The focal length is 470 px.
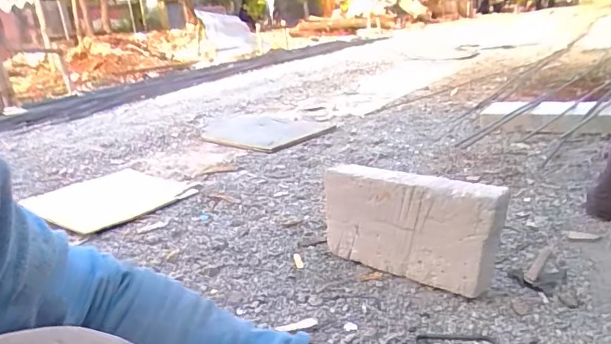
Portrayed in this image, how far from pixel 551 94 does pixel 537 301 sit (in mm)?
1777

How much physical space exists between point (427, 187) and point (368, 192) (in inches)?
4.96

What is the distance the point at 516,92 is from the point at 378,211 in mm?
2050

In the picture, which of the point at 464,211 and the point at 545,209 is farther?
the point at 545,209

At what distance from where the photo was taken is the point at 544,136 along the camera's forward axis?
167.1 cm

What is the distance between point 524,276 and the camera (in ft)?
2.869

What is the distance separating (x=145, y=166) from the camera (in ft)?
5.842

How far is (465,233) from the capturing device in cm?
79.4

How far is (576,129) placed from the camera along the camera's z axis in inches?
63.95

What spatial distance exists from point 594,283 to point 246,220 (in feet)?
2.608

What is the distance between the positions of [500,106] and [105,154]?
5.506 feet

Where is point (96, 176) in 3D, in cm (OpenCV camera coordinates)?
(-79.1, 1.6, 177.8)

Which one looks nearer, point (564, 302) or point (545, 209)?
point (564, 302)

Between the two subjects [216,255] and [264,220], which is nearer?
[216,255]

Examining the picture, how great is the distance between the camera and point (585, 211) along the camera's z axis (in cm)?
109.8

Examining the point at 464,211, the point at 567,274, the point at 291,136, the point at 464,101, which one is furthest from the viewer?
the point at 464,101

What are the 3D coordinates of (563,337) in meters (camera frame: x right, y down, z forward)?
(0.404, 0.259, 0.738)

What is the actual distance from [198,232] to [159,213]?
16.7 centimetres

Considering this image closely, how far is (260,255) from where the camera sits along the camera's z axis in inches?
41.93

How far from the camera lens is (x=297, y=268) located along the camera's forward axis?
1007 mm

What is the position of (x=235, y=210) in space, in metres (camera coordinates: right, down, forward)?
(-0.198, 0.109, 1.330)

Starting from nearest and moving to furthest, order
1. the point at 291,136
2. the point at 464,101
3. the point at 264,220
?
1. the point at 264,220
2. the point at 291,136
3. the point at 464,101

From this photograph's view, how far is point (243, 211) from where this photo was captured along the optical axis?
1.310 metres
